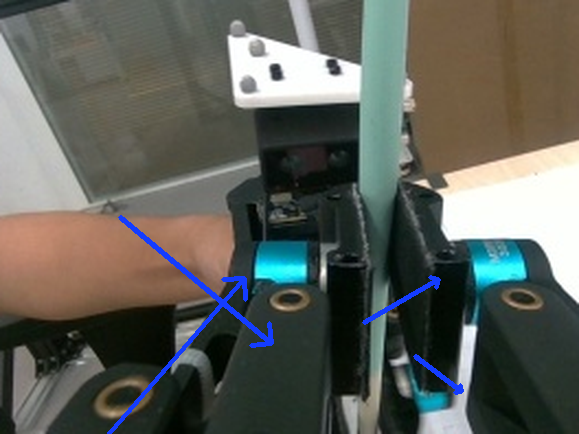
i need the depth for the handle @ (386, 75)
About 8.3 cm.

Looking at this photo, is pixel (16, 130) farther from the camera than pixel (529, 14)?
Yes.

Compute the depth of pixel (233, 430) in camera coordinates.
About 4.7 cm.

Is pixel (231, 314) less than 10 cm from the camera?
Yes.

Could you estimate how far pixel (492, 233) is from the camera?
About 43.6 cm.

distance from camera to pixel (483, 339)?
About 6.7 cm.

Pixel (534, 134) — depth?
About 172.1 cm.

